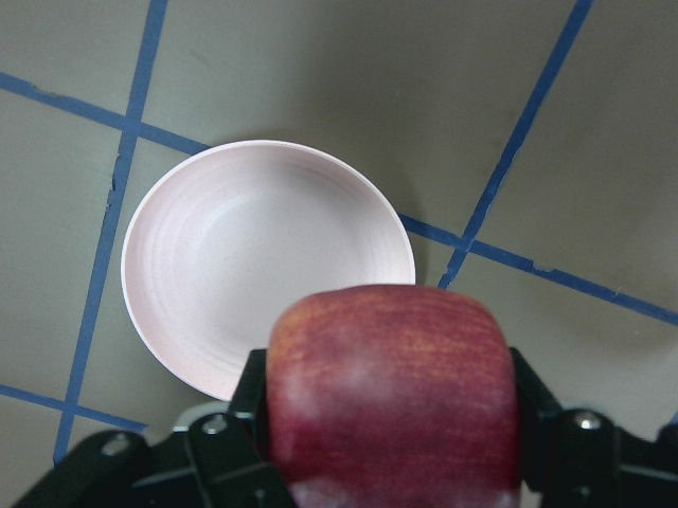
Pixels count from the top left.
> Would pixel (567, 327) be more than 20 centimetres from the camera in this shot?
Yes
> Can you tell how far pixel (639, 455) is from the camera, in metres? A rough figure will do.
Its depth is about 0.10 metres.
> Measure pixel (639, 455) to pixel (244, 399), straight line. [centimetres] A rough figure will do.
Roughly 9 centimetres.
